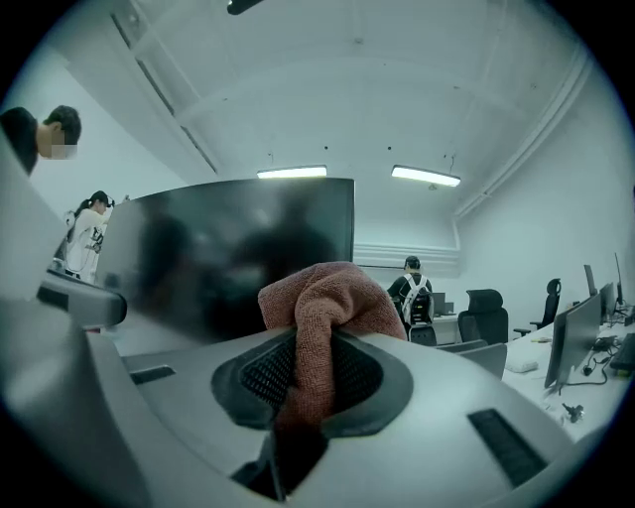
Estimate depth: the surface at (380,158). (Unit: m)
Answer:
Approximately 2.30 meters
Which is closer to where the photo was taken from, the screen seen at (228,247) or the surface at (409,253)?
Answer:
The screen seen at (228,247)
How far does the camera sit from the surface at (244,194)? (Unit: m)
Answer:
Approximately 0.17 meters
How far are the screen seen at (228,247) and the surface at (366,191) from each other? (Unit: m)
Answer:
Approximately 3.37 meters
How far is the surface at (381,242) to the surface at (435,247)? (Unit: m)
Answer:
Approximately 1.12 meters
